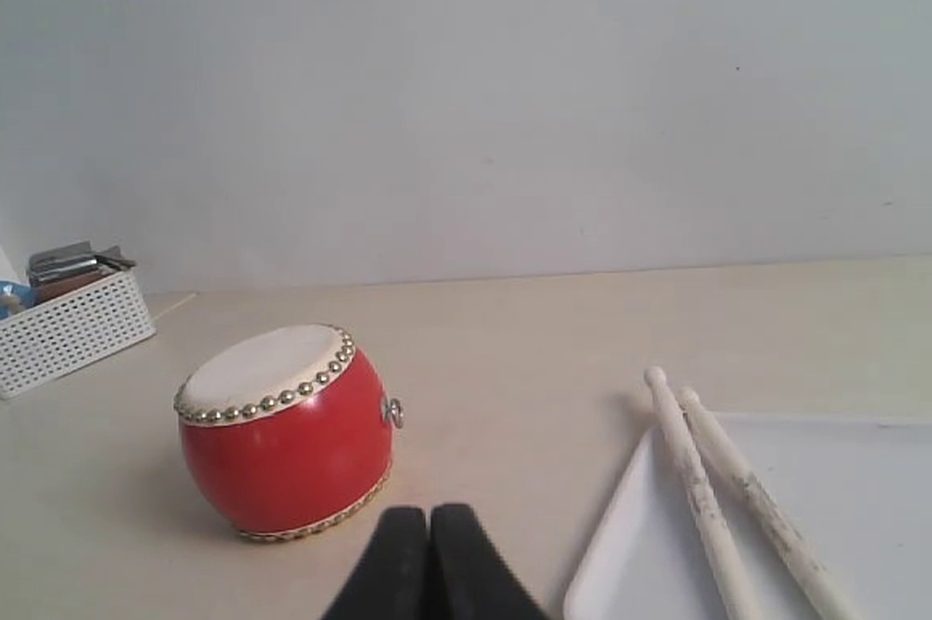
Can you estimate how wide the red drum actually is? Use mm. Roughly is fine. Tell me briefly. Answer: Around 136 mm across.
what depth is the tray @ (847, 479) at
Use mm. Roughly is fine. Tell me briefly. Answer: Somewhere near 417 mm.
